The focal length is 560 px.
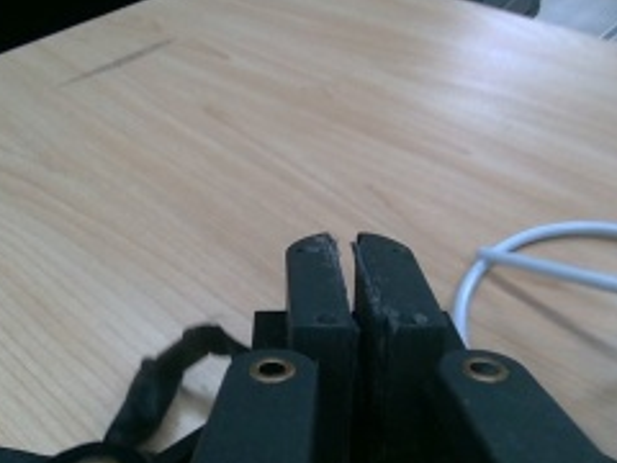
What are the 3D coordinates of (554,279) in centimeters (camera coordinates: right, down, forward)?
(10.1, 2.0, 22.9)

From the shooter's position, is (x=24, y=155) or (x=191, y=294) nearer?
(x=191, y=294)

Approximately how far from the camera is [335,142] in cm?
30.3

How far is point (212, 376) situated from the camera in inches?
7.74

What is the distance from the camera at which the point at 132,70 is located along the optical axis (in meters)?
0.36

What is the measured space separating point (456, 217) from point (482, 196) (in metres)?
0.02

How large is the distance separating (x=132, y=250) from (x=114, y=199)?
39mm

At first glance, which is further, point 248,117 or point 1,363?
point 248,117

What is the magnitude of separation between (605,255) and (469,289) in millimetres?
68

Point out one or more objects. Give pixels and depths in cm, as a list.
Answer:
- thin dark strap [160, 376]: 19.6 cm

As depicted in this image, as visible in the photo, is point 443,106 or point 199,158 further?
point 443,106

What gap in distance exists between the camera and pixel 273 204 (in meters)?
0.27

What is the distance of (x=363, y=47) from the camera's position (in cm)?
38.8

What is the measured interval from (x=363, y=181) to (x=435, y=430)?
8.35 inches

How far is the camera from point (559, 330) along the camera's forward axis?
0.693 feet

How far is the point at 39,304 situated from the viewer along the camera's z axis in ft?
0.72

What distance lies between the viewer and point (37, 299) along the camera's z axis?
222 mm

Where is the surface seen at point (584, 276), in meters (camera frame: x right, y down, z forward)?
(0.109, 0.018, 0.221)
